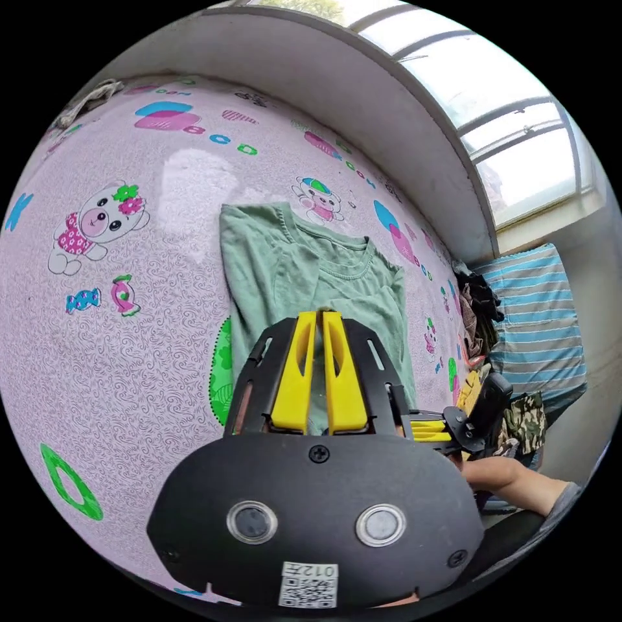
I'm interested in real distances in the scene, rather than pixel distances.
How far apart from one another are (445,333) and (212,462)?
2.478ft

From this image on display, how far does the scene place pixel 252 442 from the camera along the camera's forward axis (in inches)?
1.92

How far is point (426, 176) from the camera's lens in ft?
2.27

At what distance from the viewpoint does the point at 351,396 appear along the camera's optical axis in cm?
7.0

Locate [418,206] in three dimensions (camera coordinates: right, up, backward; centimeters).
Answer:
(65.1, 67.0, -88.5)

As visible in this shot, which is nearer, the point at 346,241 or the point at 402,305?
the point at 346,241

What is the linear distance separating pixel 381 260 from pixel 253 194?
0.29 meters

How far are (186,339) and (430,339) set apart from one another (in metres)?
0.56

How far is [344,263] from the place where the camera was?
0.30 meters

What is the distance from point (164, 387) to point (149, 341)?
0.136ft

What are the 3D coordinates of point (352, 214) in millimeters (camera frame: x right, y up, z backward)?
(92, 231, -374)

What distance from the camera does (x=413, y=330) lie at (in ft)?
1.32

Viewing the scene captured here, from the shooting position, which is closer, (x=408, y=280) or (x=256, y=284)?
(x=256, y=284)

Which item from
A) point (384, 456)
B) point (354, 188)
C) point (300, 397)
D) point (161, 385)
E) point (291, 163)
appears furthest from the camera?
point (354, 188)

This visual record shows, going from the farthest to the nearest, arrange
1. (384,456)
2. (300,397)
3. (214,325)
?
1. (214,325)
2. (300,397)
3. (384,456)

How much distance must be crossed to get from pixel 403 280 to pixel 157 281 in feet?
1.51

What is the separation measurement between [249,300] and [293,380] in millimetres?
120

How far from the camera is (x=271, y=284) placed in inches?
7.85

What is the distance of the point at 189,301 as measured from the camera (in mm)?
151

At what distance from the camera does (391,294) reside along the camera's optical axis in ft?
1.17

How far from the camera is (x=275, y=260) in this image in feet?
0.70

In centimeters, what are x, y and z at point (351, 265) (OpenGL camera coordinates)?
(6.7, 8.6, -30.1)

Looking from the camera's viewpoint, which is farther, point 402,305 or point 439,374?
point 439,374
